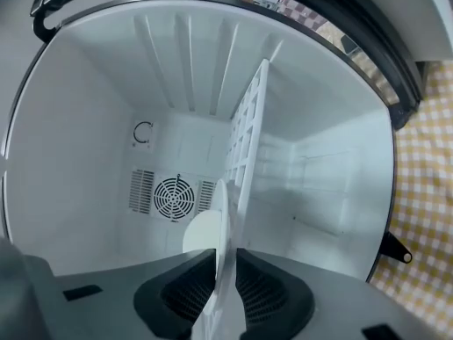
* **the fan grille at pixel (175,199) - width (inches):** 3.2
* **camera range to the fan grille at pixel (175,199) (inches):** 9.8
